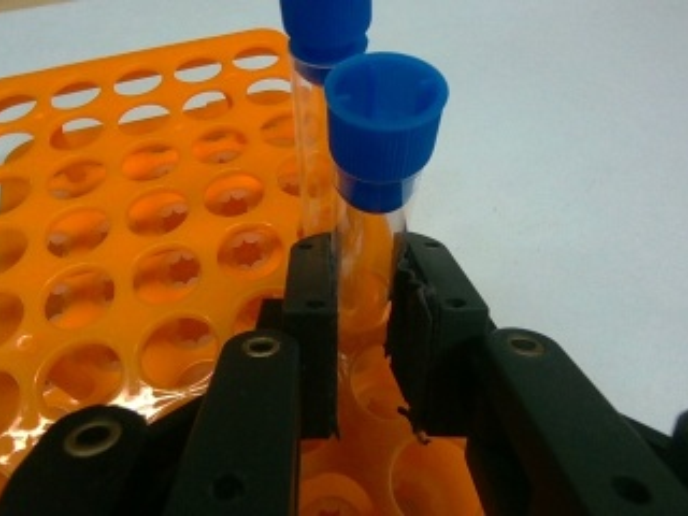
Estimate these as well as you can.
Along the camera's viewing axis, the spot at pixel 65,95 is 17 centimeters out.
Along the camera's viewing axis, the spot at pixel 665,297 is 18 centimeters out.
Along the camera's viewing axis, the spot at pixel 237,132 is 16 centimeters out.
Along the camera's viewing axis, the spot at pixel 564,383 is 7 centimeters out.
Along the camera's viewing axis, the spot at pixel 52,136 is 15 centimeters out.
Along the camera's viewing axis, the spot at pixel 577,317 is 17 centimeters out.
